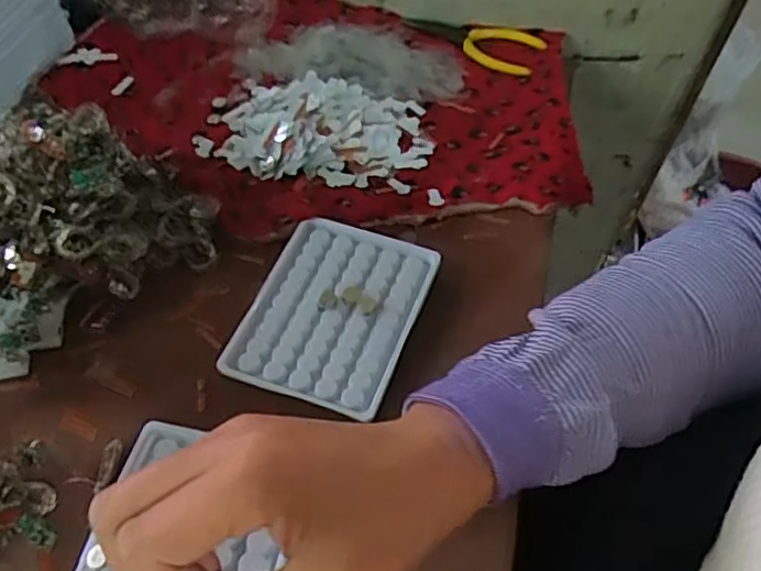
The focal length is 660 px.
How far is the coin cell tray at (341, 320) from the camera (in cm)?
40.0
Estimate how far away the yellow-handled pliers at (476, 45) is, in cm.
56.1
